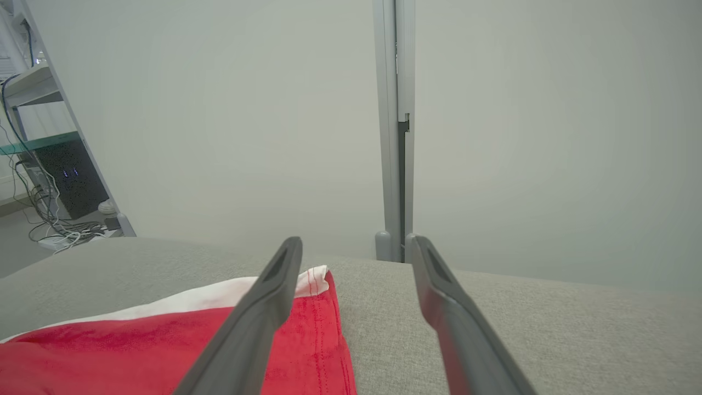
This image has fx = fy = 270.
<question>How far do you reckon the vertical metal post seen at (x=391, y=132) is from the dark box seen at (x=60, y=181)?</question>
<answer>Estimated: 220.4cm.</answer>
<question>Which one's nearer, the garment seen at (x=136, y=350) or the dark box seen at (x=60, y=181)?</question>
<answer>I'd say the garment.</answer>
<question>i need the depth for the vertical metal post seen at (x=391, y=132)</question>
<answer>I'd estimate 55.6cm.</answer>
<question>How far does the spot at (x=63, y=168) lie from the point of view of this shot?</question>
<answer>Looks like 164.8cm.</answer>
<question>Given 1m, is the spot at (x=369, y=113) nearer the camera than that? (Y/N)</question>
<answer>Y</answer>
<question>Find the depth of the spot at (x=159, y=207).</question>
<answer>89.9cm.</answer>
